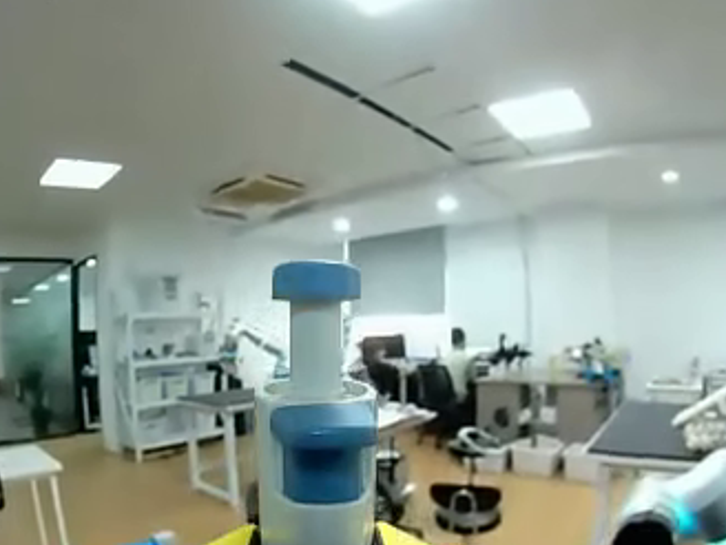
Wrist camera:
### I'd like to know the distance between pixel (704, 229) and pixel (638, 45). In feet, please.
9.5 feet

### Would you say pixel (605, 402) sits under 7 feet away from the camera? Reply YES or NO.
NO

### Estimate the camera's range to pixel (704, 229). In feet, please.
12.9 feet

### Now determine: pixel (430, 196) or pixel (412, 151), which is farther from the camera?
pixel (430, 196)

### Estimate the true distance between pixel (412, 151) and pixel (218, 302). In feet, please.
9.2 feet

### Is pixel (218, 302) nearer to the camera than pixel (638, 45), or the other way round?
pixel (638, 45)

